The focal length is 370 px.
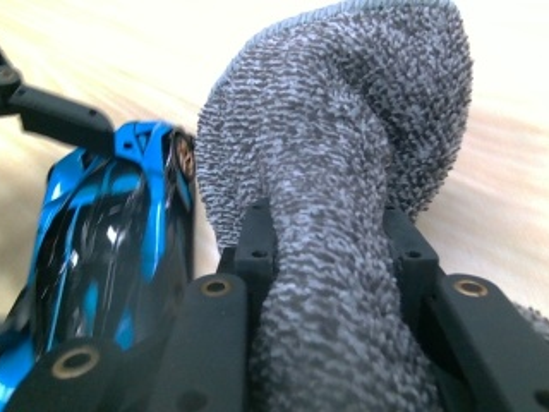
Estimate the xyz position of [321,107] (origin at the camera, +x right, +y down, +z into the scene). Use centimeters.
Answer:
(1.0, -2.1, 7.9)

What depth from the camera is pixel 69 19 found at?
0.32m

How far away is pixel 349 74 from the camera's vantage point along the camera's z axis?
0.269 feet

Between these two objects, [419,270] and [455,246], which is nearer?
[419,270]

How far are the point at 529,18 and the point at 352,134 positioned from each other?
0.17 m

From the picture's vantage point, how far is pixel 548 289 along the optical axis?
0.12 metres

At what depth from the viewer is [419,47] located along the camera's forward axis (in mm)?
82

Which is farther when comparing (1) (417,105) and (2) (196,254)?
(2) (196,254)

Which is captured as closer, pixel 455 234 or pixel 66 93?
pixel 455 234

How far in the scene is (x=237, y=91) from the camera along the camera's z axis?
94 millimetres

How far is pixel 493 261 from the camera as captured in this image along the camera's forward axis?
12.7cm

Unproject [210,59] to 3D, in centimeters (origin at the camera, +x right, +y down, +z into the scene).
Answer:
(-4.0, -9.2, 23.4)

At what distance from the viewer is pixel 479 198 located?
5.54 inches

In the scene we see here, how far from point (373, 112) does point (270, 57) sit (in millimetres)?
28

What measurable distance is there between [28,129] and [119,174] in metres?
0.04

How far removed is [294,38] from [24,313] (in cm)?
13.0

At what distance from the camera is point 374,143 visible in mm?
81
